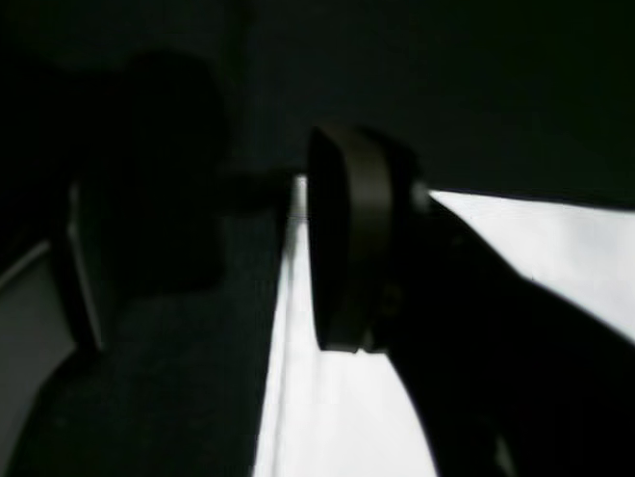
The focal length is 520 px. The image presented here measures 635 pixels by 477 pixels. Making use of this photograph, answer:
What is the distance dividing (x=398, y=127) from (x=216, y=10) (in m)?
0.069

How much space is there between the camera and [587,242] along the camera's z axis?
8.33 inches

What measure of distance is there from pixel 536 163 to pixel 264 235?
0.345 feet

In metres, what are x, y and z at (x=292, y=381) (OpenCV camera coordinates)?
(-0.009, 0.045, 0.170)

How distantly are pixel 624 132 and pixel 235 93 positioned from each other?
15.2cm

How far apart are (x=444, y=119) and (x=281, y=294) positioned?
0.080 meters

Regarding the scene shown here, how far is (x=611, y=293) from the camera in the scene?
21.6 centimetres

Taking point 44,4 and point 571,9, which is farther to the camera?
point 571,9

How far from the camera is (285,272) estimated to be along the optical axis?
16.3cm

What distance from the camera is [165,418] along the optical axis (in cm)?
15.3

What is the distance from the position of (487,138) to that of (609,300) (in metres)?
0.081

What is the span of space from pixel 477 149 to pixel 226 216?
9.0 cm

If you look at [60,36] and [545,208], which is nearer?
[60,36]

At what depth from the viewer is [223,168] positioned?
0.512ft

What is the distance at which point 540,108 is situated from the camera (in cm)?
20.0

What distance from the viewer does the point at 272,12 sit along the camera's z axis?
15.9cm

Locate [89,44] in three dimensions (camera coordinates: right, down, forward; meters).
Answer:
(-0.067, -0.057, 0.142)

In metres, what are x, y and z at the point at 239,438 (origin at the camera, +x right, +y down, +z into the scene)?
(-0.025, 0.061, 0.163)

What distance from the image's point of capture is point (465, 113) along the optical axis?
0.184 m

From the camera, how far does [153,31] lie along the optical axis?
0.485ft

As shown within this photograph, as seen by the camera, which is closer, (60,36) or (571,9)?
(60,36)
